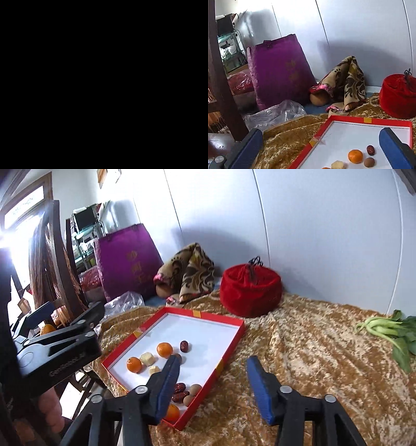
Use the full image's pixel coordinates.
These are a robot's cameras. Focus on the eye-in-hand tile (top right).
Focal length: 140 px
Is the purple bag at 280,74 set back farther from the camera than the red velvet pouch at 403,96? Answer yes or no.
yes
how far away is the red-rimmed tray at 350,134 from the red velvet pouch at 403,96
around 19.1cm
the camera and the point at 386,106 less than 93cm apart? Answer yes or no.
yes
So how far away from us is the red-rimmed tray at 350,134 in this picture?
around 36.8cm
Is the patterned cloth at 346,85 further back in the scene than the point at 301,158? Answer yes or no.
yes
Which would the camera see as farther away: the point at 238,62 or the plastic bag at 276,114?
the point at 238,62
